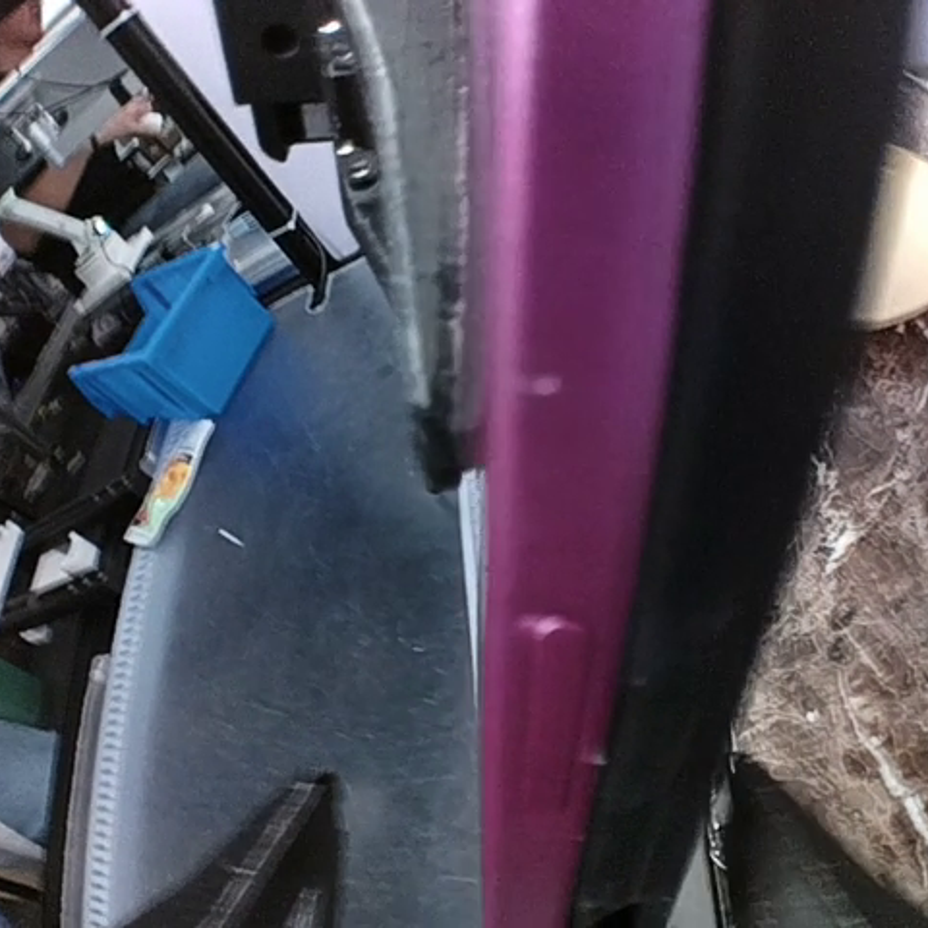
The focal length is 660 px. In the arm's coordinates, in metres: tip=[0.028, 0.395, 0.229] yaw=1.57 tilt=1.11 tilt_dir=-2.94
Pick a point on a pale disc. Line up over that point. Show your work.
Pale disc: pixel (923, 250)
Where the gripper would land: (722, 844)
Error right in the picture ~ 0.198 m
Error up in the picture ~ 0.321 m
Picture right, in the arm's axes = (cos(yaw), sin(yaw)) = (cos(1.57), sin(1.57)) = (0.001, 1.000)
Picture up, in the arm's axes = (-sin(yaw), cos(yaw)) = (-1.000, 0.001)
Move = error right * picture right + error up * picture up = 0.198 * (0.001, 1.000) + 0.321 * (-1.000, 0.001) = (-0.321, 0.198) m
Goal = tip + move = (0.028, 0.395) + (-0.321, 0.198) = (-0.293, 0.593) m
Distance to move = sqrt((-0.321)**2 + 0.198**2) = 0.377 m
Already lined up (within 0.02 m)? 0.377 >= 0.02, so no
